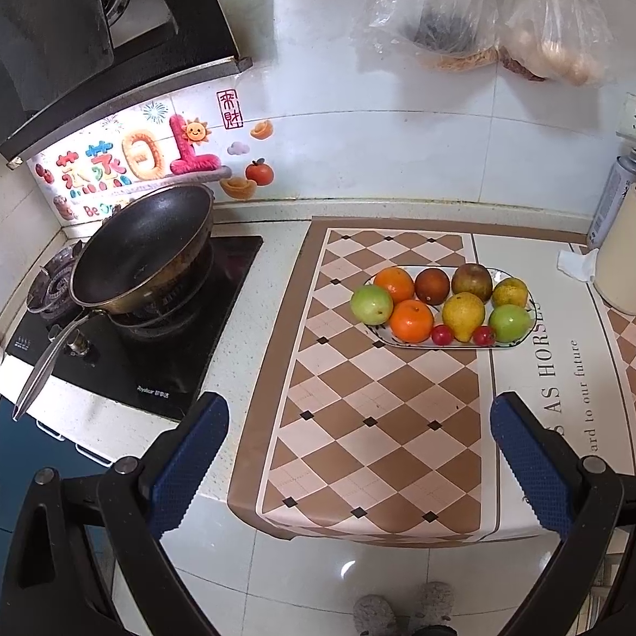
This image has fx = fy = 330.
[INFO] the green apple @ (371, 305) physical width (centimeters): 5.7
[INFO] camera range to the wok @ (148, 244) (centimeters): 56.6
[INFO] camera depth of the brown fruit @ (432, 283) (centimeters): 47.7
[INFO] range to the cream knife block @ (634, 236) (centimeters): 39.6
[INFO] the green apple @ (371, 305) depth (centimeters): 43.4
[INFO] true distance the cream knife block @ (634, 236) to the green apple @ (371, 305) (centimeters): 44.6
